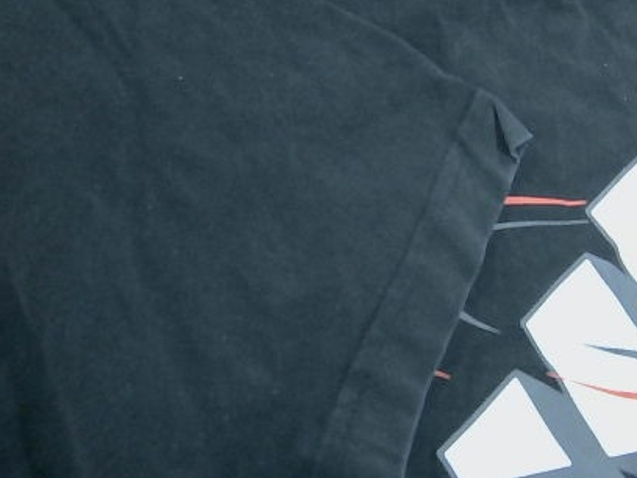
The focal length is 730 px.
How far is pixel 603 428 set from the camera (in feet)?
0.727

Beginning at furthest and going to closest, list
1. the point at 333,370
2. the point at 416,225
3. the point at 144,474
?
1. the point at 416,225
2. the point at 333,370
3. the point at 144,474

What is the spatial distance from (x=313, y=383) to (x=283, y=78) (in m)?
0.094

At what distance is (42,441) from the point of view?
17.4cm

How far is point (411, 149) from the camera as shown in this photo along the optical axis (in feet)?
0.764

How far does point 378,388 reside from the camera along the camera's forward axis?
0.202m

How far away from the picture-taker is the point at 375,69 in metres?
0.238

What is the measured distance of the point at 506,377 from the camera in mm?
218

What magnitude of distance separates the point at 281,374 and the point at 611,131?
0.152 m

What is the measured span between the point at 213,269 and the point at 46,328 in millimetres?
45

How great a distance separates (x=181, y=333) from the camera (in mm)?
195

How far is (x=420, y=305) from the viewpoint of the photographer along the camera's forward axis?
215 mm

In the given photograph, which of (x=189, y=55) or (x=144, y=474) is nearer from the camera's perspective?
(x=144, y=474)

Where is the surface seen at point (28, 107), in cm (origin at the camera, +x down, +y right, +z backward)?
(-3.5, -7.7, -20.2)

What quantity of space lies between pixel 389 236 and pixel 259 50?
0.070 m

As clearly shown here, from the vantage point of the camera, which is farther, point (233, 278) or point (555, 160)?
point (555, 160)

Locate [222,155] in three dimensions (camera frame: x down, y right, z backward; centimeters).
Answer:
(-2.4, -2.8, -21.4)

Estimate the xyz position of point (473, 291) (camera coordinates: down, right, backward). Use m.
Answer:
(0.016, 0.049, -0.225)

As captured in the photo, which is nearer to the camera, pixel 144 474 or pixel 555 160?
pixel 144 474

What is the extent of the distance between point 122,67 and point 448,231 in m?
0.108

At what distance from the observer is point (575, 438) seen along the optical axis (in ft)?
0.714

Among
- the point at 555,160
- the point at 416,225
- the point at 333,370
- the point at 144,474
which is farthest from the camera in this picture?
the point at 555,160

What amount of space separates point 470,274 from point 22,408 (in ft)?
0.432
